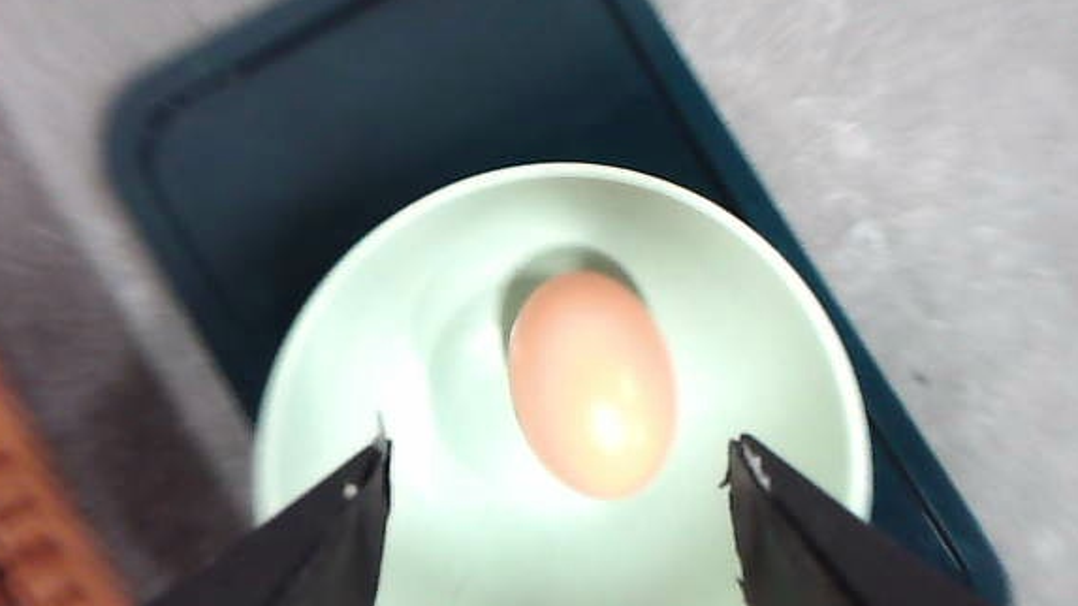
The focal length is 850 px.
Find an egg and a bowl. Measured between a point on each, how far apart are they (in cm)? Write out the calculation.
Egg: at (589, 362), depth ≈ 23.7 cm
Bowl: at (531, 597), depth ≈ 23.8 cm
Offset in the image plane ≈ 6.7 cm
Depth offset = 23.8 - 23.7 = 0.1 cm
Distance = √(offset in the image plane² + depth offset²) = √(6.7² + 0.1²) = 6.7 cm
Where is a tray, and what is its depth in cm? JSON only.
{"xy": [493, 38], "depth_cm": 26.3}
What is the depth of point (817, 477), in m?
0.207
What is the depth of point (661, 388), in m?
0.242
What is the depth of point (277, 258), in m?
0.253
